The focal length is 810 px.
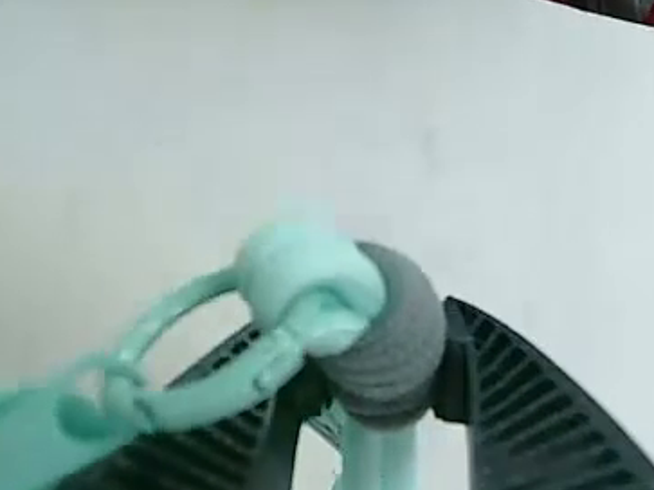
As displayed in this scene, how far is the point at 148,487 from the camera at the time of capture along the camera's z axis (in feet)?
0.309

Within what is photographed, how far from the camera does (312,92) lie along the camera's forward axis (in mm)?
391

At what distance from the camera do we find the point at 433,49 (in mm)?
413

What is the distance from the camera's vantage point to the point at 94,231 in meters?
0.344

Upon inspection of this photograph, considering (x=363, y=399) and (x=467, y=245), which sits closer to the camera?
(x=363, y=399)

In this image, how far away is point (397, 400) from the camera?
4.72 inches

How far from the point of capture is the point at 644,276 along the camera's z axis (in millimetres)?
369

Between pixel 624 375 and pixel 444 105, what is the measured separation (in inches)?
6.05

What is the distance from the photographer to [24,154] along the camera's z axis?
356 mm

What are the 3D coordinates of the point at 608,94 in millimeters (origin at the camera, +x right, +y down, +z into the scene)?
(149, -80, 416)

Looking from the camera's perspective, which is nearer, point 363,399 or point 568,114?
point 363,399

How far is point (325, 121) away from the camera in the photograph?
384 millimetres

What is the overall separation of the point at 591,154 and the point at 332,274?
1.052 ft

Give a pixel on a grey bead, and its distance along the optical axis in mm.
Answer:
(390,334), 114 mm

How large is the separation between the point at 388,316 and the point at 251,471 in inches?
1.10

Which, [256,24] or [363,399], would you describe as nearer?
[363,399]

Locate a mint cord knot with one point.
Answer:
(294, 276)

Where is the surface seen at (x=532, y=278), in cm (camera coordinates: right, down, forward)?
(9.2, 1.5, 36.0)

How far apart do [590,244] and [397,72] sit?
0.418 ft
